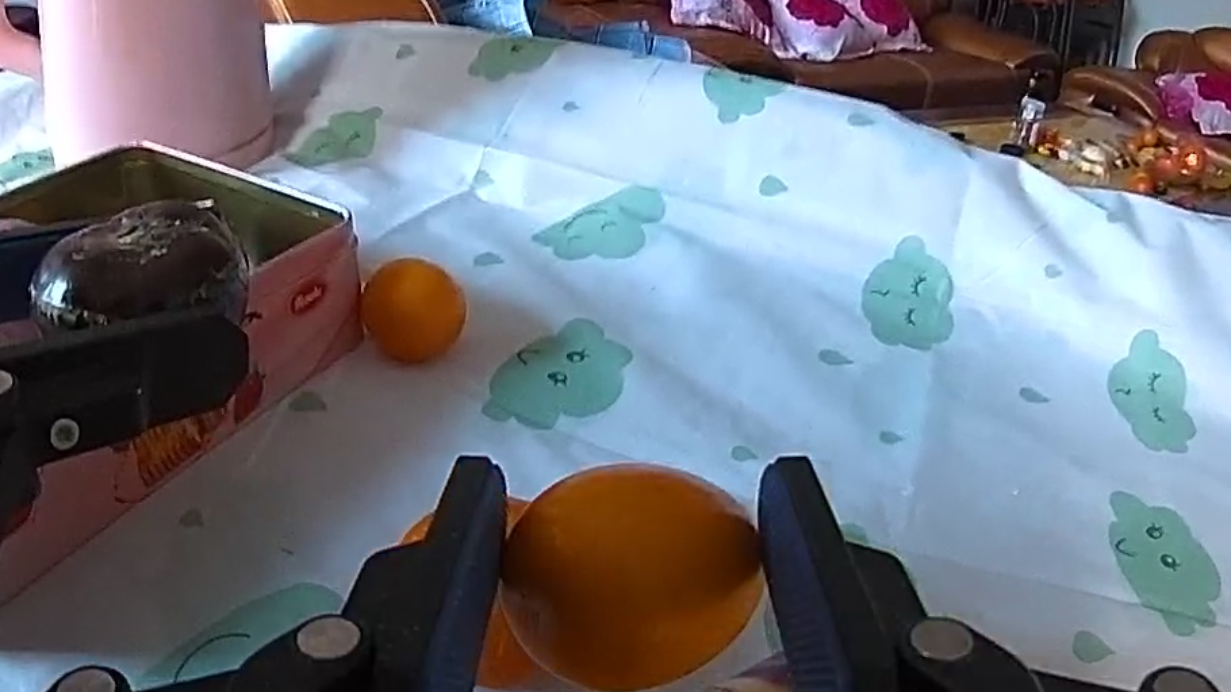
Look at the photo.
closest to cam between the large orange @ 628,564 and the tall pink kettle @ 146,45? the large orange
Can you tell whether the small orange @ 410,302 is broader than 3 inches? no
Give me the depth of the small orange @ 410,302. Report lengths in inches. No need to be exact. 11 inches
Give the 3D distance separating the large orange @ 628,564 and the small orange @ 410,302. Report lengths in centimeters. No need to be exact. 19 centimeters
